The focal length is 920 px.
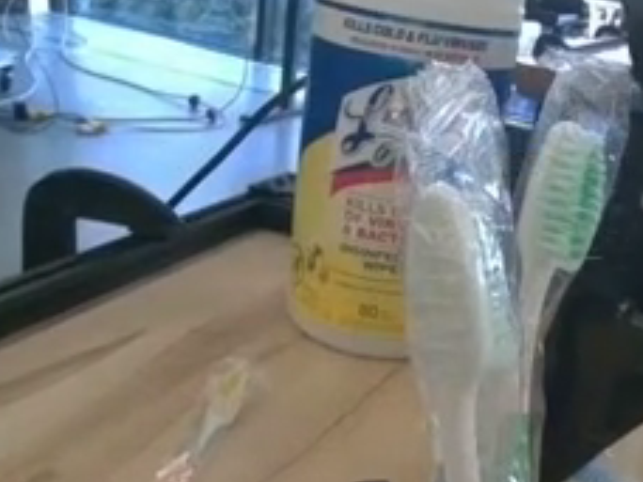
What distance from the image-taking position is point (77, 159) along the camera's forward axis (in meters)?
3.829

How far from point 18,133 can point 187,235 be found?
3.669m

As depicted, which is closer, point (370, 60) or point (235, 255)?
point (370, 60)

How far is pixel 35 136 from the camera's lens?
407.5 cm

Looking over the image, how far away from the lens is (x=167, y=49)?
5278 mm

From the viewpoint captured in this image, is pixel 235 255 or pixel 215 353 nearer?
pixel 215 353

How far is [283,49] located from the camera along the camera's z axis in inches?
198.18

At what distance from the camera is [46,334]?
50.6 cm

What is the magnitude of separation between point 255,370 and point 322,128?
0.426ft

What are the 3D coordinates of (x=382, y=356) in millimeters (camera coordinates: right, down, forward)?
(34, 64, 505)

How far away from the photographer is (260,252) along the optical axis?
2.145 feet

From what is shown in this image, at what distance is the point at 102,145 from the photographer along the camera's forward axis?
404.0 centimetres

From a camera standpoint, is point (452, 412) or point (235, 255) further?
point (235, 255)

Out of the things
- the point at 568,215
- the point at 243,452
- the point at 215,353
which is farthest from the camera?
the point at 215,353

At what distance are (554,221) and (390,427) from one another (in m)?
0.267

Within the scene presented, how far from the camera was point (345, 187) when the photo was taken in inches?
19.09

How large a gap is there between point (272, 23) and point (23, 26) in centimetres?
128.0

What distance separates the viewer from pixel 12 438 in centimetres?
40.9

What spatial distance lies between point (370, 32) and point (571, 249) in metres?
0.287

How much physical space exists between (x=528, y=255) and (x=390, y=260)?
0.969 ft

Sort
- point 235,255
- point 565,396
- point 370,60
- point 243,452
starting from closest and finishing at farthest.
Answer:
1. point 565,396
2. point 243,452
3. point 370,60
4. point 235,255

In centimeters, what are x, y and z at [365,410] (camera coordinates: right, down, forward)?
(2.2, 8.4, 45.4)

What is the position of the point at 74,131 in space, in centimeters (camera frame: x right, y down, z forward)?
(-101.6, -45.1, 423.1)
